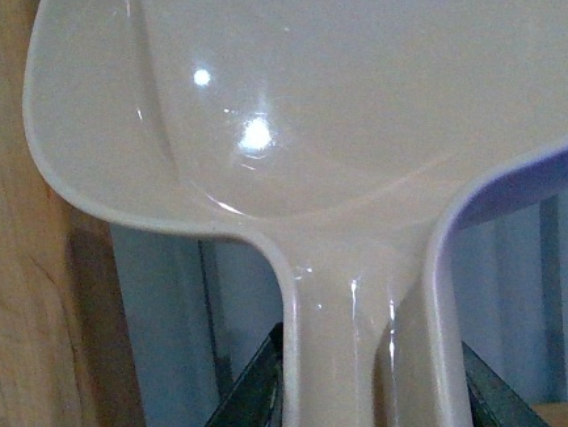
point <209, 122> camera range (cm): 21.0
shallower of point <360, 266> and point <59, 86>: point <360, 266>
viewer distance to point <399, 101> (cm): 18.1
point <438, 329>-to-point <344, 210> depth gap (cm): 9.5
depth at point <88, 32> (cm): 21.0
measured distance point <438, 329> to point <209, 122> (cm): 15.4
